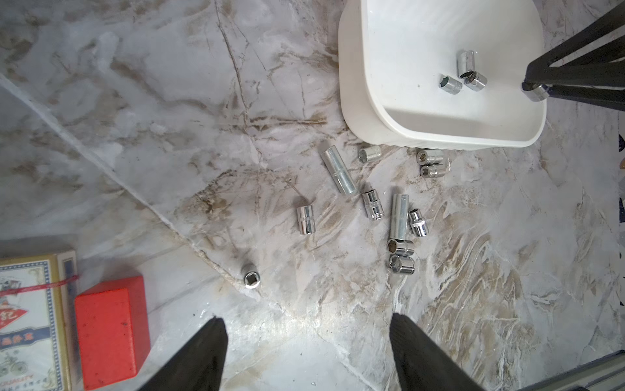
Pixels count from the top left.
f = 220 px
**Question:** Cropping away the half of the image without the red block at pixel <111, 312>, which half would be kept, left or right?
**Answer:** left

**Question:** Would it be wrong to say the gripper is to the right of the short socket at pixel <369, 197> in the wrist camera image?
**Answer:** yes

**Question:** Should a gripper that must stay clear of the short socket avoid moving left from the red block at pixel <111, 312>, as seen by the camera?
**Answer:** no

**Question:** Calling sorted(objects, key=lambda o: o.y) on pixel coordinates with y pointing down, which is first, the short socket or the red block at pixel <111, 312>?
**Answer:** the short socket

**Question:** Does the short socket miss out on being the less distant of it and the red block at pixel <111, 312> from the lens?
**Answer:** yes

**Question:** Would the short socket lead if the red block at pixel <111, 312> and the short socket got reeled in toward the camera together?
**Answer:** no

